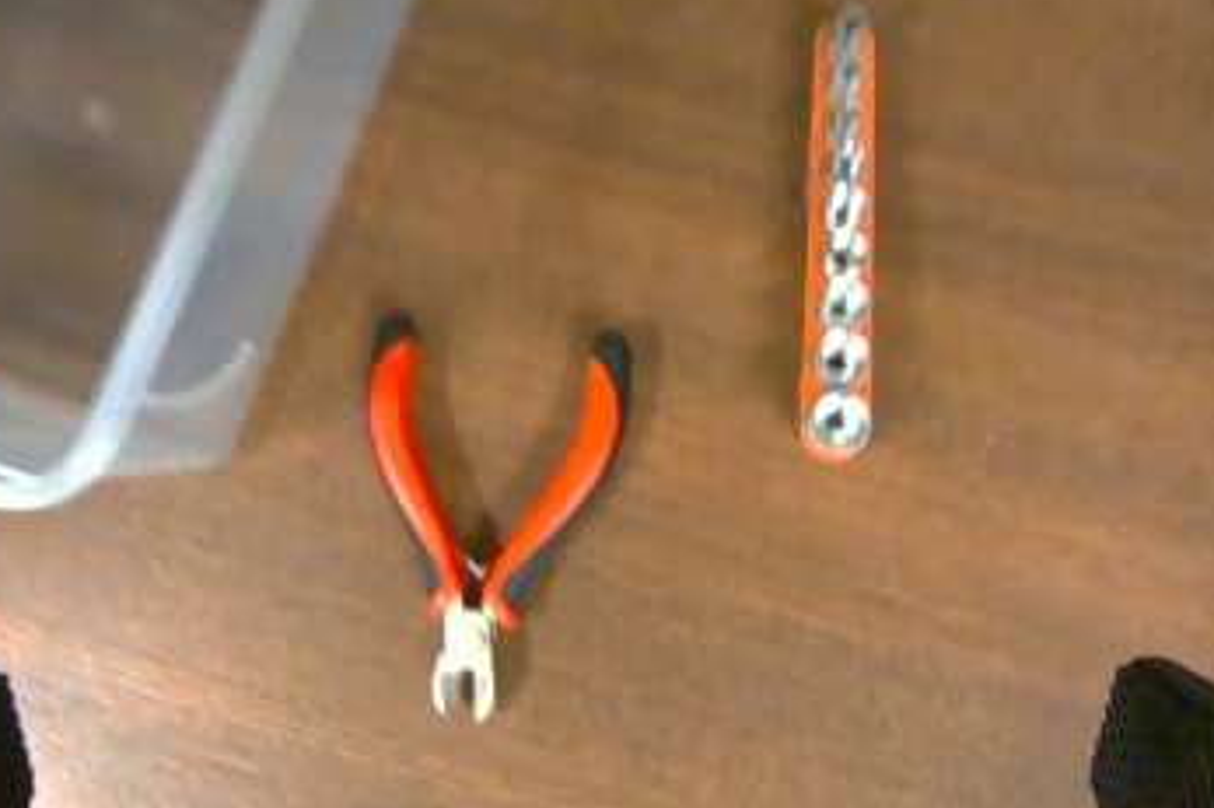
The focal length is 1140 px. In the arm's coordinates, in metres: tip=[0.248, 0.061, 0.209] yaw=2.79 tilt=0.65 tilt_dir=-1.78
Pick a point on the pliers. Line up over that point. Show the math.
Pliers: at (477, 599)
Spot straight below the gripper: (648, 595)
Error right in the picture ≈ -0.044 m
Error up in the picture ≈ -0.001 m
Picture right, in the arm's axes = (cos(yaw), sin(yaw)) = (cos(2.79), sin(2.79)) = (-0.939, 0.344)
Picture up, in the arm's axes = (-sin(yaw), cos(yaw)) = (-0.344, -0.939)
Move = error right × picture right + error up × picture up = -0.044 × (-0.939, 0.344) + (-0.001) × (-0.344, -0.939) = (0.042, -0.014) m
New position = tip + move = (0.248, 0.061) + (0.042, -0.014) = (0.290, 0.047) m
Distance to move = √(0.042² + (-0.014)²) = 0.044 m
Lined up already (within 0.02 m)? 0.044 ≥ 0.02, so no
